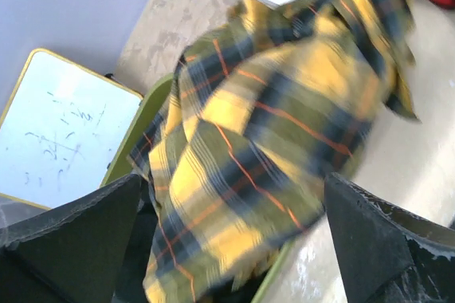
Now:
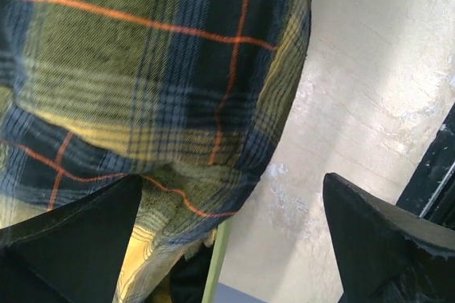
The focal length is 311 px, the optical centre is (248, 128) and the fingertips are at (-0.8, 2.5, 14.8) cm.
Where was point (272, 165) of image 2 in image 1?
[303, 248]
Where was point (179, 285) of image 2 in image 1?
out of view
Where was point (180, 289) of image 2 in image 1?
out of view
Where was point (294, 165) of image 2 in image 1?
[320, 252]
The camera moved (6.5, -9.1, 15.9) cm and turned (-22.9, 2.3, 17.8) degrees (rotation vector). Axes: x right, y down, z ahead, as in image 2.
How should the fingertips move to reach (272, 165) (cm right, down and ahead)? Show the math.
In image 1: (303, 248)
Lens distortion: small
Corrected for the turn = (303, 248) rotated by (22.9, -2.3, -17.8) degrees = (301, 101)
Disparity in y = 101 - 165 = -64 px
Pixels from centre = 101 - 128 = -27 px
Depth = (focal length × move down - pixels from centre × move ahead) / disparity = (311 × (-9.1) - (-27) × 15.9) / (-64) = (-2830.1 - (-429.3)) / (-64) = -2400.8 / (-64) = 37.5 cm
Right of the camera = (x - centre x) × depth / focal length = (272 - 248) × 37.5 / 311 = 2.9 cm
Down from the camera = (y - centre y) × depth / focal length = (165 - 128) × 37.5 / 311 = 4.5 cm
Offset = (right, down, depth) - fingertips = (2.9, 4.5, 37.5) - (-0.8, 2.5, 14.8) = (3.7, 2.0, 22.7) cm
Would the fingertips close on that exact spot? no
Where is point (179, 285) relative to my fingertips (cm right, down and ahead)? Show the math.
In image 1: out of view, so can't triangulate
Depth ≈ 31.4 cm
Right of the camera ≈ -7.0 cm
Down from the camera ≈ 16.0 cm
Offset = (right, down, depth) - fingertips = (-7.0, 16.0, 31.4) - (-0.8, 2.5, 14.8) = (-6.2, 13.5, 16.6) cm
Would the fingertips close on that exact spot? no
